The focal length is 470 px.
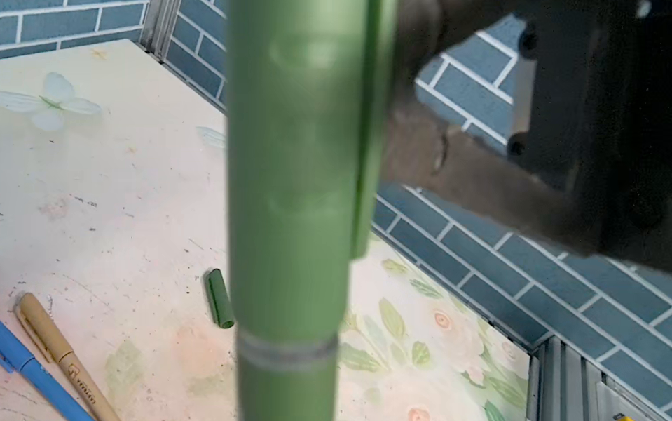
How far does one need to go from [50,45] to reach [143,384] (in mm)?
441

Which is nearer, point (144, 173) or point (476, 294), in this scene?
point (144, 173)

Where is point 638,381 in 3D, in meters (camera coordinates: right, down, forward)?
(0.376, 0.200, 0.657)

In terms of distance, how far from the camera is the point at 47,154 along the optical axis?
0.437 metres

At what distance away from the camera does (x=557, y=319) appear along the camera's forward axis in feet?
2.176

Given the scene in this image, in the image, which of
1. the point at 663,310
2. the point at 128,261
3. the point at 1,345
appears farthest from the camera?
the point at 663,310

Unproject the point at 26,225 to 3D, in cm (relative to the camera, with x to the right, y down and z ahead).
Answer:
(-26.7, 1.2, 37.5)

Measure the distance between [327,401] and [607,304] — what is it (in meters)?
0.671

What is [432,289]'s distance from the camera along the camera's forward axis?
615 millimetres

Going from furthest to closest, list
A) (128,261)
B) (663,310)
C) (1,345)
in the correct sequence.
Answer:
(663,310), (128,261), (1,345)

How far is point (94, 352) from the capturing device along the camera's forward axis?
33.8 cm

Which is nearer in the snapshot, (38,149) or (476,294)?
(38,149)

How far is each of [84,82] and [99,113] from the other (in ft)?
0.185

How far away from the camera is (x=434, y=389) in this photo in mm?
499

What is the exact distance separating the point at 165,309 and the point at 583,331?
1.754 ft

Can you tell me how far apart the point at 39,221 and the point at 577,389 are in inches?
24.57

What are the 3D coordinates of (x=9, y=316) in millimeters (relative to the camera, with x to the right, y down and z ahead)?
(-240, 73, 320)

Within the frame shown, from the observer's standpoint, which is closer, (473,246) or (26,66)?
(26,66)

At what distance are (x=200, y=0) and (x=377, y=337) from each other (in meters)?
0.506

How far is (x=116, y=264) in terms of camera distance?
39.8 centimetres

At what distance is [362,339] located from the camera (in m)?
0.493

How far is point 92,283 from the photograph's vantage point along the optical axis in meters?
0.373

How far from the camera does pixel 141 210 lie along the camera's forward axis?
17.76 inches
